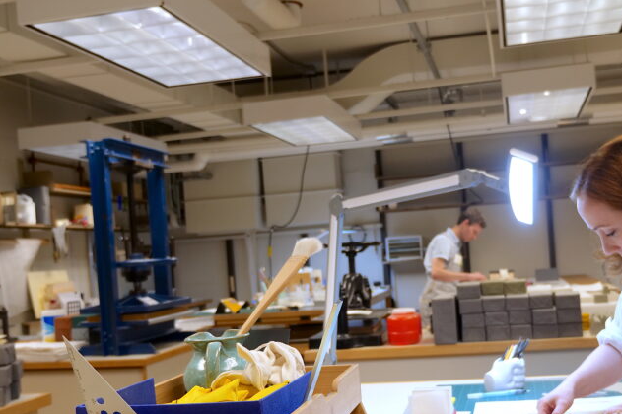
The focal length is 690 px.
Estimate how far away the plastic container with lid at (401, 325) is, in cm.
410.2
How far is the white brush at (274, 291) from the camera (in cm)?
133.8
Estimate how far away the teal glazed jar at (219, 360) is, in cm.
126.2
